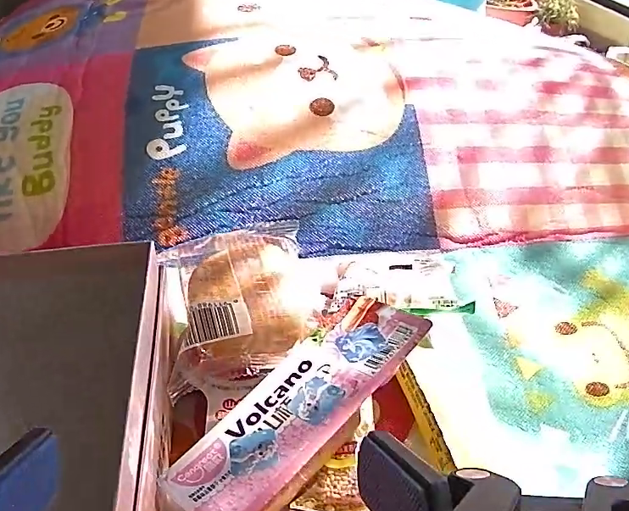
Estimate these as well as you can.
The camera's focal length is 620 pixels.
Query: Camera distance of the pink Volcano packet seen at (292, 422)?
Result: The pink Volcano packet seen at (292, 422) is at a depth of 240mm.
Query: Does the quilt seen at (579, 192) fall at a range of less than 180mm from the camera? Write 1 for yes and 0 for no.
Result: 0
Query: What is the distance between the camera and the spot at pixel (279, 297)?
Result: From the viewpoint of this photo, the spot at pixel (279, 297) is 284mm away.
